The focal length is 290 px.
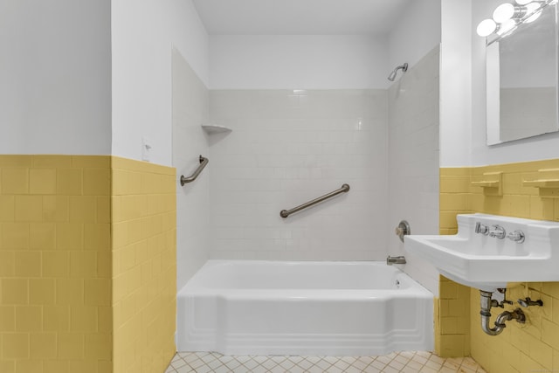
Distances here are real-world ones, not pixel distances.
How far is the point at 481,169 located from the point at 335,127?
3.75 ft

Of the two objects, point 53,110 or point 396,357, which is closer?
point 53,110

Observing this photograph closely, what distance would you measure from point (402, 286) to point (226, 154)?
1.66 meters

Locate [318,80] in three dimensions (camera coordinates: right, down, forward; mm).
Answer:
(324, -882, 2438)

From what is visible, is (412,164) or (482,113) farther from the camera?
(412,164)

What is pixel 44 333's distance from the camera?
42.0 inches

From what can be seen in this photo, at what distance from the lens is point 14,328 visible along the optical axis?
3.49ft

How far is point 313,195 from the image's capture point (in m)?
2.46

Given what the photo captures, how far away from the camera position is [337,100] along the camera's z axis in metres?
2.44

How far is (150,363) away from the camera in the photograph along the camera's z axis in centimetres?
136

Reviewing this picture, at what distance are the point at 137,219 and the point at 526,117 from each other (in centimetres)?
177

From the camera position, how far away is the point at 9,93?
1071 mm

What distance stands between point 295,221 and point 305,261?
1.12 feet

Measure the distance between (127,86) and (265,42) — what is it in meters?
1.57

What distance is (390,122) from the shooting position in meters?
2.40

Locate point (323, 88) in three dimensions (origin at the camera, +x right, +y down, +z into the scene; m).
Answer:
(0.37, -0.81, 2.43)

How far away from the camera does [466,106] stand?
1680mm

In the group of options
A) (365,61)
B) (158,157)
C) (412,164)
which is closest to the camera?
(158,157)

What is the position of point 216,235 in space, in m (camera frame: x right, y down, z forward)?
(-0.53, 0.41, 2.45)

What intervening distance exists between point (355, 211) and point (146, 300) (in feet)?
5.60

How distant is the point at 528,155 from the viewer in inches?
50.8

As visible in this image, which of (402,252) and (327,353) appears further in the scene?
(402,252)

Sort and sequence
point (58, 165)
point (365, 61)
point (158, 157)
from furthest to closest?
point (365, 61) → point (158, 157) → point (58, 165)
